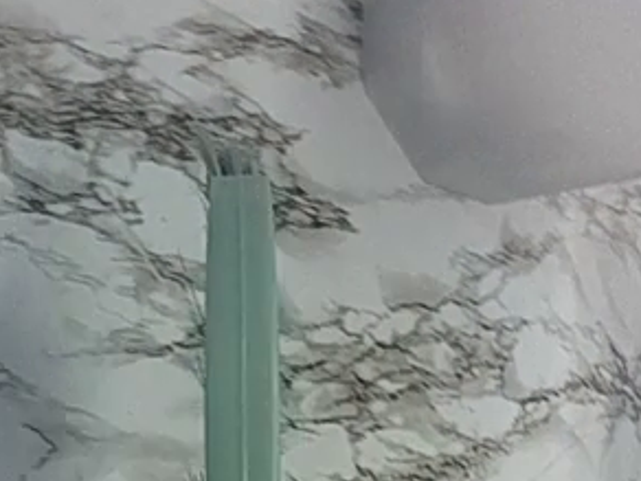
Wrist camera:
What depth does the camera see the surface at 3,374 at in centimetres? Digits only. 26.3
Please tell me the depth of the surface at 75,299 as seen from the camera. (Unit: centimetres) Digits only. 28.9
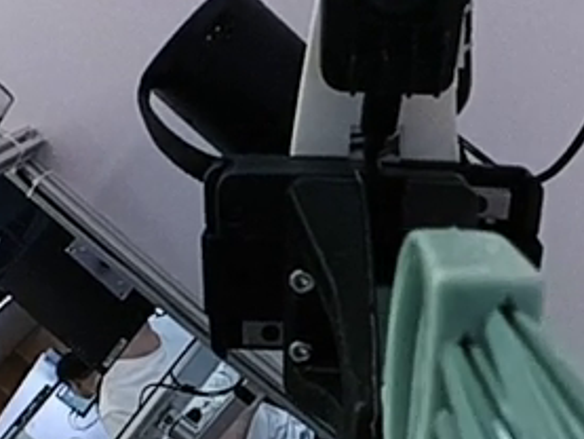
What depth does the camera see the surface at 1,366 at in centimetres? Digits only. 510.4
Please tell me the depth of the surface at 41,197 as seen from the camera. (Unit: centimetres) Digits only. 86.6
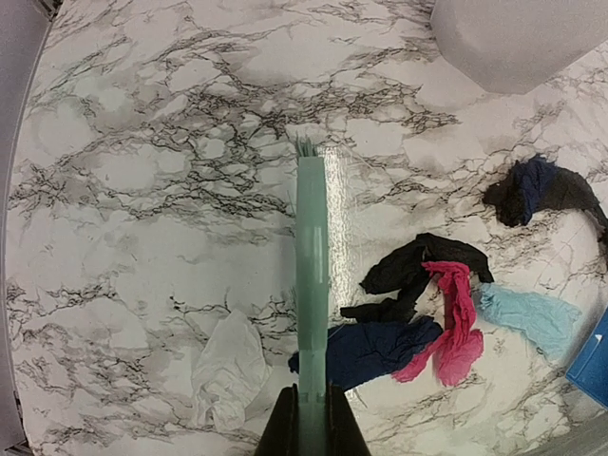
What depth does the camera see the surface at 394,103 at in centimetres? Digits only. 30.3
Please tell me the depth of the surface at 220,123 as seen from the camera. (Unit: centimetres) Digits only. 29.6
